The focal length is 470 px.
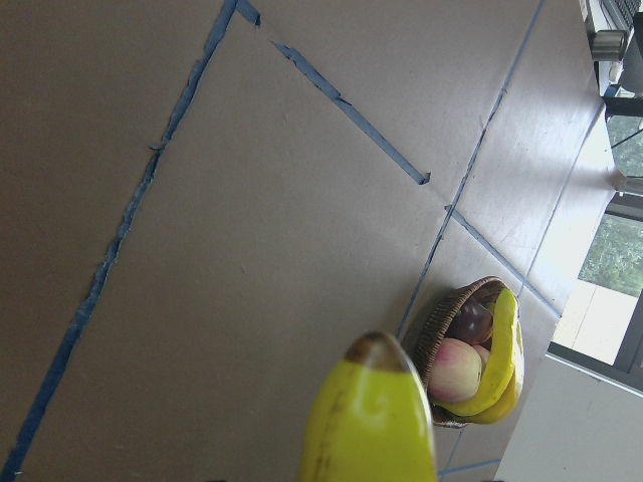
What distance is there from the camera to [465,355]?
0.603 meters

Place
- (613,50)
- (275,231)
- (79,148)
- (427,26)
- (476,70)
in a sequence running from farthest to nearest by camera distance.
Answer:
1. (613,50)
2. (476,70)
3. (427,26)
4. (275,231)
5. (79,148)

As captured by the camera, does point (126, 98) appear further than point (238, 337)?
No

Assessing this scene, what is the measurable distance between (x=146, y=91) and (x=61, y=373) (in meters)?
0.180

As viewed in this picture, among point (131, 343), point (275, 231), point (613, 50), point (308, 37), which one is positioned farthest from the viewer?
point (613, 50)

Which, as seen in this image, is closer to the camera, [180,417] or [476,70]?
[180,417]

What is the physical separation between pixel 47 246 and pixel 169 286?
0.281ft

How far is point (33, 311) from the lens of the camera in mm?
267

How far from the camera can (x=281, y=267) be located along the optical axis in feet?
1.329

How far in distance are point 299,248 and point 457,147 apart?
0.269 metres

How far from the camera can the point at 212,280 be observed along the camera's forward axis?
354mm

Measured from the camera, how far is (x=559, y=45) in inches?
27.80

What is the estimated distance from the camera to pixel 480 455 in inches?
39.57

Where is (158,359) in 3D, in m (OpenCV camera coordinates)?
(-0.118, 0.084, 0.338)

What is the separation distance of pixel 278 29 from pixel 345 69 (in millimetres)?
78

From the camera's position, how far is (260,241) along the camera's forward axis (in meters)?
0.378

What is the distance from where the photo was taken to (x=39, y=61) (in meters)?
0.235

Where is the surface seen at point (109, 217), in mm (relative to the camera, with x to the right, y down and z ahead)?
(-129, -16, 283)

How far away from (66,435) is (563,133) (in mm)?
854

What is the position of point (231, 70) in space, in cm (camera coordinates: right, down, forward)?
(-6.1, -11.7, 31.6)

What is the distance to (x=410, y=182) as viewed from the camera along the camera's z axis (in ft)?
1.686

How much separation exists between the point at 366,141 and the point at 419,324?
0.290 m

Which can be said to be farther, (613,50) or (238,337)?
(613,50)
